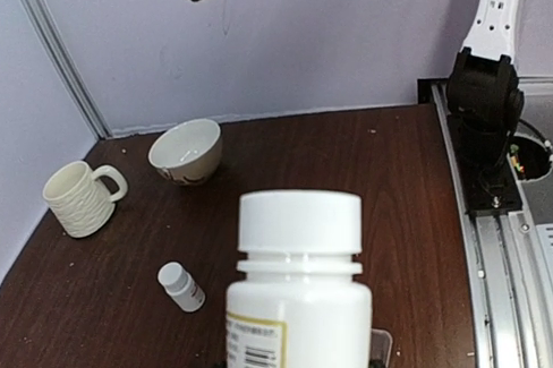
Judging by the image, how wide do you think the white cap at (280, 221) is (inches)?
The white cap at (280, 221): about 0.5 inches.
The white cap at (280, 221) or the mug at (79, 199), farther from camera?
The mug is further away.
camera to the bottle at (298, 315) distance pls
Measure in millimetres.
Maybe 69 millimetres.
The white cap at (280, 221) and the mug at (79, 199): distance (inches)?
About 21.3 inches.
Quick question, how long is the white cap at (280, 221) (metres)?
It comes to about 0.026 metres.
